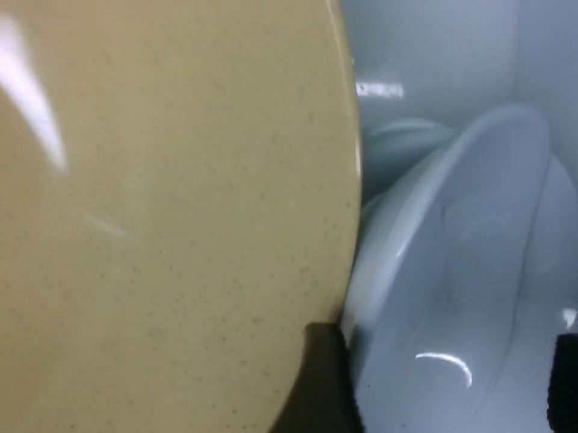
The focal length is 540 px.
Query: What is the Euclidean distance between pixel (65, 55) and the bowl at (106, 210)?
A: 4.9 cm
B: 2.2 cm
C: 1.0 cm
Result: A
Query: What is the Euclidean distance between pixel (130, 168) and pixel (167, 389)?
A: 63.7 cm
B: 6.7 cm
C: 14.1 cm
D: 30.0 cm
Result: B
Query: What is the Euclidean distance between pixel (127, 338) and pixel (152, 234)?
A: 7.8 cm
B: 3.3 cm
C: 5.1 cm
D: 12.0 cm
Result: B
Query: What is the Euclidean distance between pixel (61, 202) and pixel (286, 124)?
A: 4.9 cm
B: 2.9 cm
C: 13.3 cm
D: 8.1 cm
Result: D
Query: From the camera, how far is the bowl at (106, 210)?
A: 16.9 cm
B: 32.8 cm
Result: A
